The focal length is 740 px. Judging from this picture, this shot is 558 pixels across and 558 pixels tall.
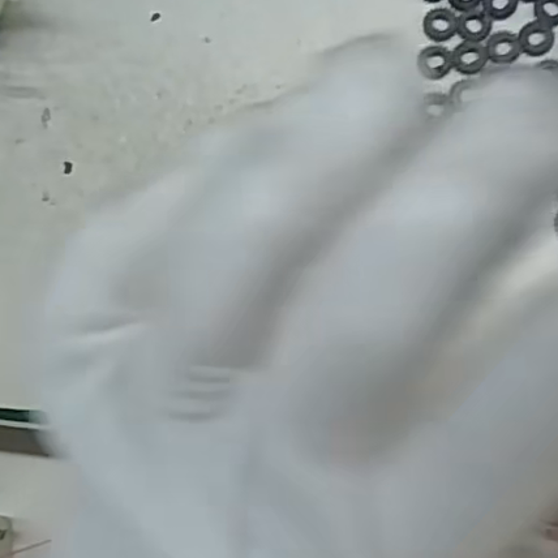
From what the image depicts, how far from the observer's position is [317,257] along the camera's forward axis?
10.7 cm

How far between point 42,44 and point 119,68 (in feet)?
0.092

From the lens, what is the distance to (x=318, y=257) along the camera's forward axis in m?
0.107

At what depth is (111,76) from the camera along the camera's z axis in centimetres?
24.4

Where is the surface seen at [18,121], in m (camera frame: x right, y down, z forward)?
(-0.087, -0.053, 0.249)

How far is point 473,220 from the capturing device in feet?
0.325

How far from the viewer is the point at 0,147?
0.249 m

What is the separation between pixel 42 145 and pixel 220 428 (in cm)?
15.9

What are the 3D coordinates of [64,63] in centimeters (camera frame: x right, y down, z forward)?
(-7.2, -7.3, 24.7)

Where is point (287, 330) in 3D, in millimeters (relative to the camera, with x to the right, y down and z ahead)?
(1, 8, 110)

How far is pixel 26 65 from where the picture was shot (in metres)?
0.247

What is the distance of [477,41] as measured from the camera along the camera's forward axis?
221 millimetres

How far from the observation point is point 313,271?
10.7 centimetres

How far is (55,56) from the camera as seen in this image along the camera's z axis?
0.247 m
